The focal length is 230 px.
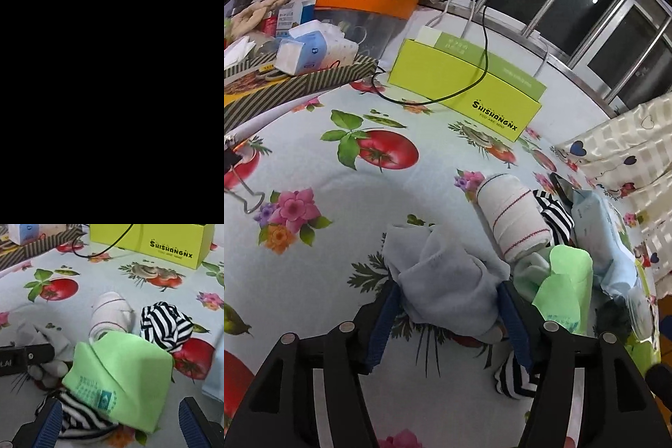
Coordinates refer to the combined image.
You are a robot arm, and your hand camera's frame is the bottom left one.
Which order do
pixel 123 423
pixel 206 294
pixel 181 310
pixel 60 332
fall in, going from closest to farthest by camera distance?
pixel 123 423
pixel 60 332
pixel 181 310
pixel 206 294

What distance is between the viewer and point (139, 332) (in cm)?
29.3

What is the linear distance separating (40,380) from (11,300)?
187 millimetres

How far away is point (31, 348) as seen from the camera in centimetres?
19.7

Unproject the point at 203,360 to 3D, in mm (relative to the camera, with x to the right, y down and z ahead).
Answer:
(113, 30, 259)

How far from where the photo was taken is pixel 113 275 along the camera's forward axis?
1.300ft

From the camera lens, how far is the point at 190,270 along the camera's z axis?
0.423 metres

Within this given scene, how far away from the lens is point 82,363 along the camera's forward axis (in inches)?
8.23

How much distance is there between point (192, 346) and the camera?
10.89 inches

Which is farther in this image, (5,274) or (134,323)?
(5,274)

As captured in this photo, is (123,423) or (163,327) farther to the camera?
(163,327)

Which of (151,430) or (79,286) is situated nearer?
(151,430)

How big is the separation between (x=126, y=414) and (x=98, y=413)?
25 mm

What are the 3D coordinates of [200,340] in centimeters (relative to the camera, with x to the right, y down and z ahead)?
(11.8, 0.6, 28.3)

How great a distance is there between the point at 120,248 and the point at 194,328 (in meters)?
0.281

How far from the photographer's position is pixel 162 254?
444mm

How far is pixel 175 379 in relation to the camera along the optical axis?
24.0cm

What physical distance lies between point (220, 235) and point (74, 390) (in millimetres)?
540

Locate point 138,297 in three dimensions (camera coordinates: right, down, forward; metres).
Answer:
(0.041, -0.060, 0.348)

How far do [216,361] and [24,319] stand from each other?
0.263 meters

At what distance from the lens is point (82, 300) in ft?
1.135

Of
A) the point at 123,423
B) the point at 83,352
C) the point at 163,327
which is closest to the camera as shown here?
the point at 123,423

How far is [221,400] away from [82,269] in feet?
1.095
